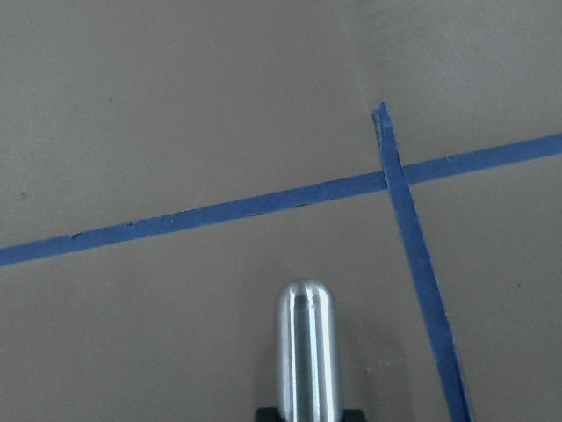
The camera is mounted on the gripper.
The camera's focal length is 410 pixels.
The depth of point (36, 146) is 23.3 cm.
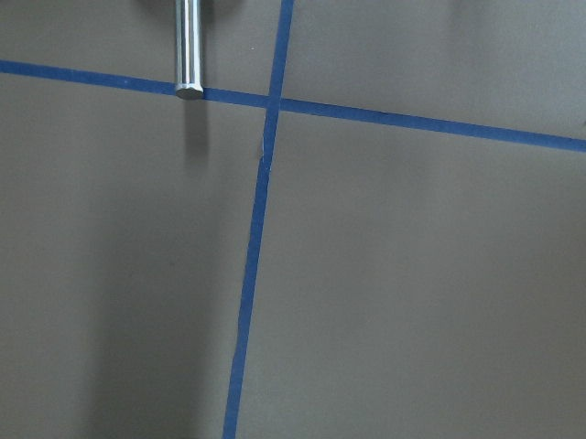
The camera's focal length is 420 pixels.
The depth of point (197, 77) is 28.2 cm.
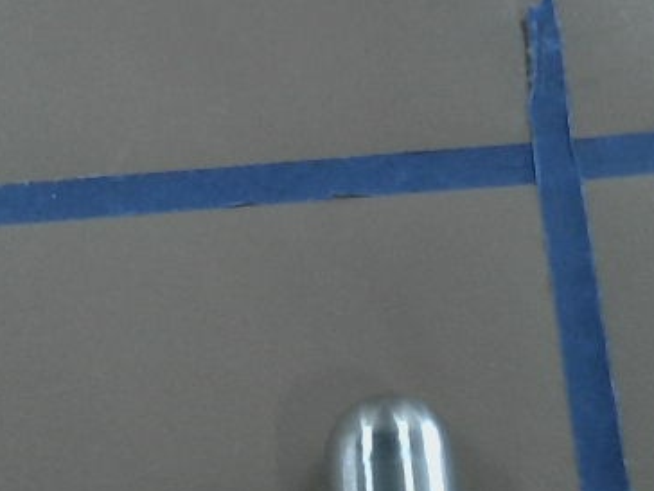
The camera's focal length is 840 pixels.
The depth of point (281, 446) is 17.3 cm.
